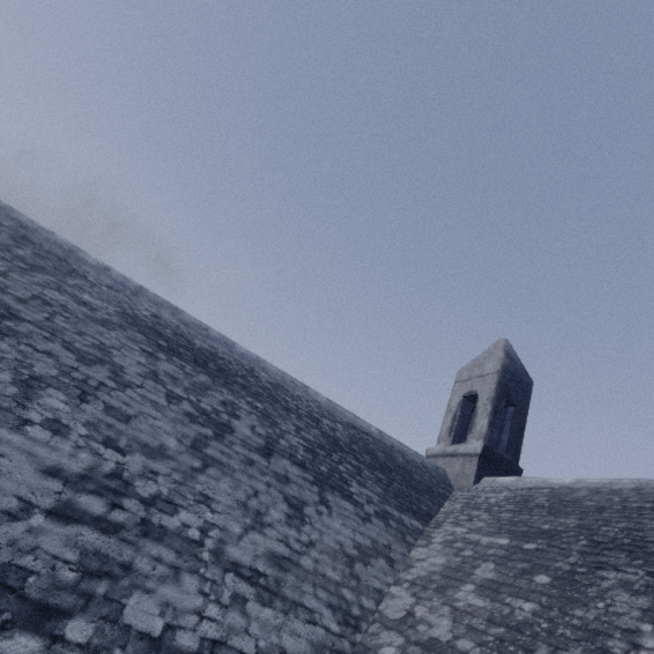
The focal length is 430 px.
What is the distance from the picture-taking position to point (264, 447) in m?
6.33

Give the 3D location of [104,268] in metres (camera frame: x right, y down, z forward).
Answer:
(-3.78, -1.03, 7.83)

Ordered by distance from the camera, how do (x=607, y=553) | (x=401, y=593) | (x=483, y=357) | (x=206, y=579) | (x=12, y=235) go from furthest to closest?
(x=483, y=357) > (x=12, y=235) > (x=401, y=593) > (x=607, y=553) > (x=206, y=579)

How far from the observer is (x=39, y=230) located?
755 cm

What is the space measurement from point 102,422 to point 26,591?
1.84 m

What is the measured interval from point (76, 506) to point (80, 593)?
757 millimetres

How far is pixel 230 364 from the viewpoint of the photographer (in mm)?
7865

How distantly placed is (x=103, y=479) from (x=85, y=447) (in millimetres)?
389

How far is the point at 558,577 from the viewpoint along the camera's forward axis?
14.6 ft

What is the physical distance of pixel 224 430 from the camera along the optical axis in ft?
20.1

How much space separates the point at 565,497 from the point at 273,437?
15.2ft

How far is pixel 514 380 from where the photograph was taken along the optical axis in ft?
34.1

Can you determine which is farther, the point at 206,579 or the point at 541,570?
the point at 541,570

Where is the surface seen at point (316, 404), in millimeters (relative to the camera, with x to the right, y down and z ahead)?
(-148, 1507, 8581)

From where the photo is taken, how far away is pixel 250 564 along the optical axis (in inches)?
181

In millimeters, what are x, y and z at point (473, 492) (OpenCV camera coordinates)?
(2927, 3256, 8444)

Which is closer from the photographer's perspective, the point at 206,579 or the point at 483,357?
the point at 206,579

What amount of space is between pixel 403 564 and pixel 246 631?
109 inches

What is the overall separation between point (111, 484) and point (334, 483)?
3.23m

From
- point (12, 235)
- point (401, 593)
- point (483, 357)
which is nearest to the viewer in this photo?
point (401, 593)

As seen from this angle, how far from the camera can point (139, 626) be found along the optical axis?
3.57m

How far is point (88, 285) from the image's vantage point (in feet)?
23.7
